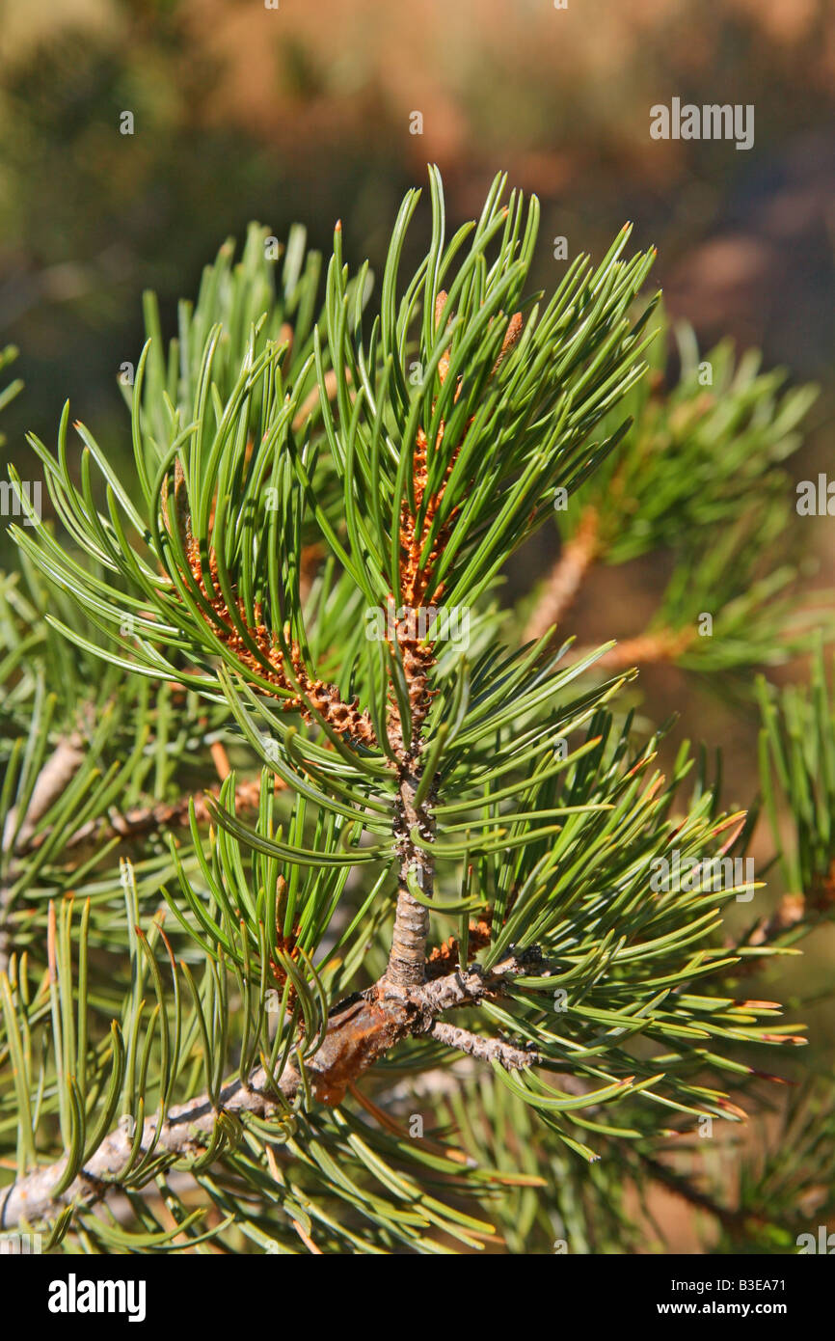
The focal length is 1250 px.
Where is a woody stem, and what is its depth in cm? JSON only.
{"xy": [421, 874], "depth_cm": 21.1}
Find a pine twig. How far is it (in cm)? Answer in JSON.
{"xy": [483, 1046], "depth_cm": 22.0}
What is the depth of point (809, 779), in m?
0.299
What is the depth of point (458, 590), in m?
0.203
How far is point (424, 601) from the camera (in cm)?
20.8
